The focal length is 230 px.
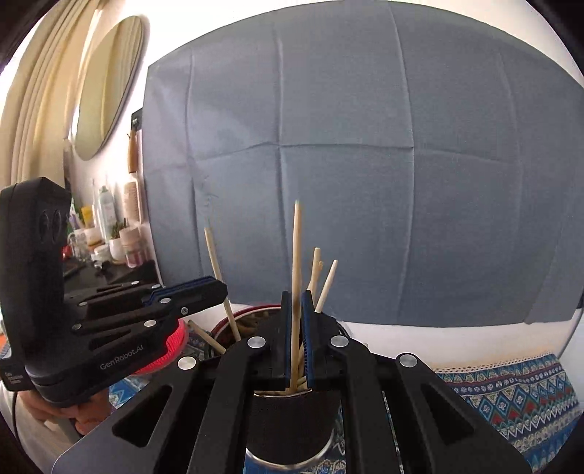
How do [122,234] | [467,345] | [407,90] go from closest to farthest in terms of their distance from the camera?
[407,90] < [467,345] < [122,234]

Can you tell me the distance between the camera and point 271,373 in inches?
2.64

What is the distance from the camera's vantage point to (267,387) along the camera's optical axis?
0.217ft

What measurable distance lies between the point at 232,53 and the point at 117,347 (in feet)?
1.550

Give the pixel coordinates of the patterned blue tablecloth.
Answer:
[511,394]

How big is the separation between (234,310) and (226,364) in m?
0.413

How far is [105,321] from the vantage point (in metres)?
0.083

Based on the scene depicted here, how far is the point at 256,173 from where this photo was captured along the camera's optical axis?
0.360 meters

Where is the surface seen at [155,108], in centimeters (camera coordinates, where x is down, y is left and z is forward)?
(-32.3, 32.6, 39.5)

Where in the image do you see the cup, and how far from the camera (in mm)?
(288, 423), 113 mm

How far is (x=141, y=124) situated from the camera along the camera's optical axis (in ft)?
1.391

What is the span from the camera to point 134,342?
0.078m

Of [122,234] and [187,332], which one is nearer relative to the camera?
[187,332]

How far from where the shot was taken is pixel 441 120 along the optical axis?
0.241 metres

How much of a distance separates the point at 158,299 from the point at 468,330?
487mm

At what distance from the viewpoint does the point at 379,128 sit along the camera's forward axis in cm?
27.8

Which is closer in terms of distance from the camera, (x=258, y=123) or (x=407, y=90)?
(x=407, y=90)

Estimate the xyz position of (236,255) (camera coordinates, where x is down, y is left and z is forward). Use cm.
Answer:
(2.4, 10.6, 42.5)

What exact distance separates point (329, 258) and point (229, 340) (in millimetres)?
231

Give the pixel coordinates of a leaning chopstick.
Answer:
(296, 255)
